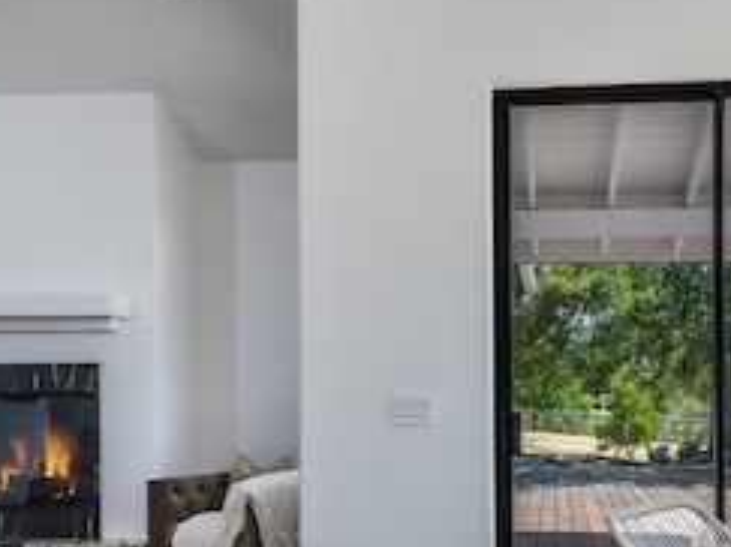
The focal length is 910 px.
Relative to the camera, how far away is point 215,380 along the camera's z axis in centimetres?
637

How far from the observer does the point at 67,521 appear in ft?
18.4

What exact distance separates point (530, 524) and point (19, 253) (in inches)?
143

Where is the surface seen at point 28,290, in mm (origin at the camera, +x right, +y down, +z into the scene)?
(-1952, 128, 5757)

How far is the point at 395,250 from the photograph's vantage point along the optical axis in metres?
3.68

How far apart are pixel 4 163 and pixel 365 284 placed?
3.14 m

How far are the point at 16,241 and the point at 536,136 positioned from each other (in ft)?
11.2

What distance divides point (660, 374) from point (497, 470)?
0.78 metres

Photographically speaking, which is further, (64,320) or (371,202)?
(64,320)

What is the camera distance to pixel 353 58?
379cm

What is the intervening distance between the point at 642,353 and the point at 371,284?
1.14 m

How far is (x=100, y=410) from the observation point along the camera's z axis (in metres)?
5.70

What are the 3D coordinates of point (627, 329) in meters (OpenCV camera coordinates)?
(1.09, 0.23, 3.67)

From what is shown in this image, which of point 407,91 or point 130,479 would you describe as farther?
point 130,479

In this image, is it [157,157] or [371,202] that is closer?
[371,202]

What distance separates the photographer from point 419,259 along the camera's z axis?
12.0ft

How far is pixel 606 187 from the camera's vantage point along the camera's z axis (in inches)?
148

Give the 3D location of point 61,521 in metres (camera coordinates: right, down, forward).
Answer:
(-1.79, 1.50, 5.62)

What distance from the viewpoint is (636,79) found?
3.62m

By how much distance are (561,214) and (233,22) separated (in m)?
2.31

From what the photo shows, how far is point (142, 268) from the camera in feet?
18.7
